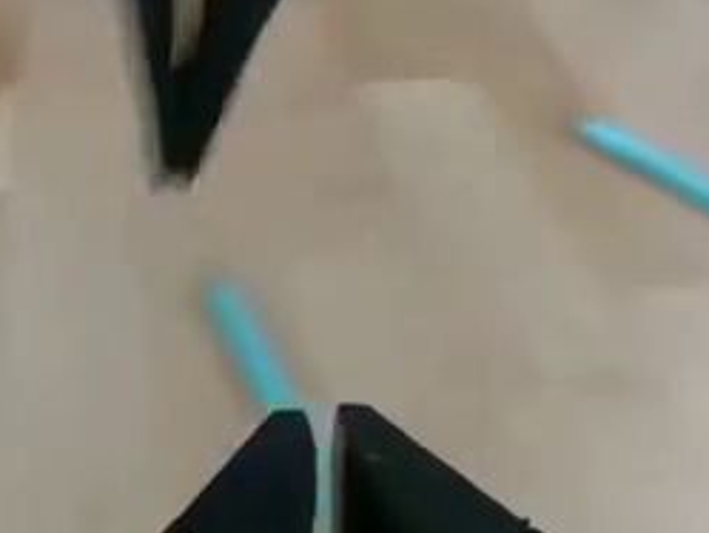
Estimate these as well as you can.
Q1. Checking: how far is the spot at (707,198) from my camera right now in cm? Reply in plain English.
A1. I'd estimate 34 cm.

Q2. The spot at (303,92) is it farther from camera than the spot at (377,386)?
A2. Yes.

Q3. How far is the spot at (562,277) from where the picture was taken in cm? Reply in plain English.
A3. Maybe 31 cm.

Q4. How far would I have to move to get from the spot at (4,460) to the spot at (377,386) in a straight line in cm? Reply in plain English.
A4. I get 10 cm.

